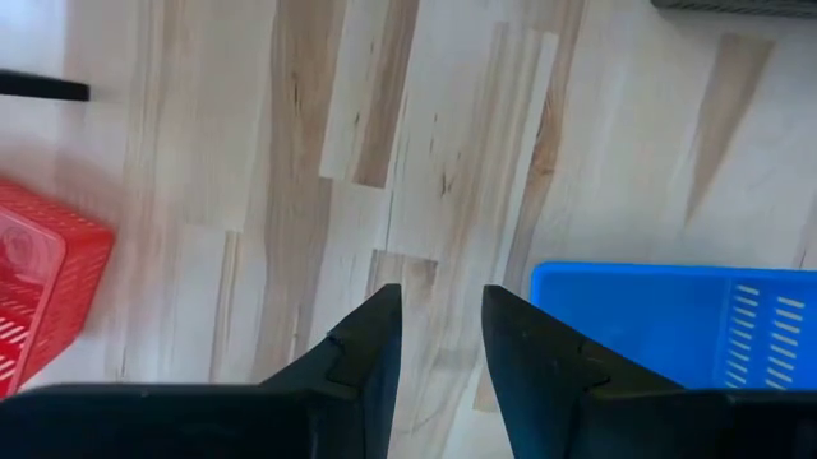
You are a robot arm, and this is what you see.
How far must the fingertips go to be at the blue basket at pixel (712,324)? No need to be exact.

10 inches

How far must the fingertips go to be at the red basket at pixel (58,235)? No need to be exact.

10 inches

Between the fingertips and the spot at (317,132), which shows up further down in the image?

the fingertips

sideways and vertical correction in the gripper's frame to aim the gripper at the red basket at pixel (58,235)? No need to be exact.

8 inches to the left and 1 inch down

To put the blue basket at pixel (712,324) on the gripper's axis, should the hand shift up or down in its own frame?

down

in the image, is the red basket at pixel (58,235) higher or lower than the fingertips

higher

